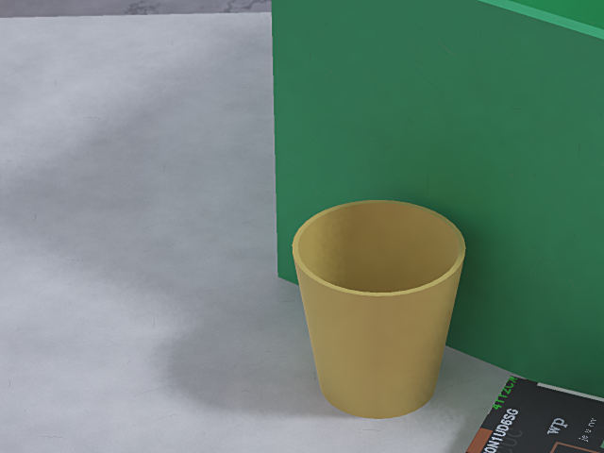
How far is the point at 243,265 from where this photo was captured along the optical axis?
129.3cm

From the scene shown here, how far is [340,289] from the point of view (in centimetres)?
111.5

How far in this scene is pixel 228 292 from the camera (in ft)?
4.169

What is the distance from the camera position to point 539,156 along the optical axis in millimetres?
1119

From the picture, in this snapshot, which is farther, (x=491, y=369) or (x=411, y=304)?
(x=491, y=369)

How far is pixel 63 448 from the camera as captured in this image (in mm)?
1152

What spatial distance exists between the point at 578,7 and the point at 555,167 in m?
0.383

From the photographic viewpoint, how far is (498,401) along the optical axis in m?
1.134

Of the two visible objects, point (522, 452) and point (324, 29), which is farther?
point (324, 29)

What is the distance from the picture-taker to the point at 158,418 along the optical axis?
1.173 metres

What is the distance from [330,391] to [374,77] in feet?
0.554

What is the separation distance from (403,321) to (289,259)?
16.0 cm

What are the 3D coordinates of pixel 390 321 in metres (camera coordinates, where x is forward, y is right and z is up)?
(1.121, 0.045, -0.049)

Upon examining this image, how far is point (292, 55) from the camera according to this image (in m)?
1.193

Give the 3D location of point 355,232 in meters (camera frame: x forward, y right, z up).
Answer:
(1.188, 0.029, -0.003)

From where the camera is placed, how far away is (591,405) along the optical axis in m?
1.130

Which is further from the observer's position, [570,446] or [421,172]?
[421,172]

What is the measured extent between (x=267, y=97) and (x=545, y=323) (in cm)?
35.5

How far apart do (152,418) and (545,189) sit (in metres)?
0.244

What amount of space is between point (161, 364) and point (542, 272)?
8.62 inches

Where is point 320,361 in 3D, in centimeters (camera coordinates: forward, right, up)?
(116.6, 1.0, -7.2)
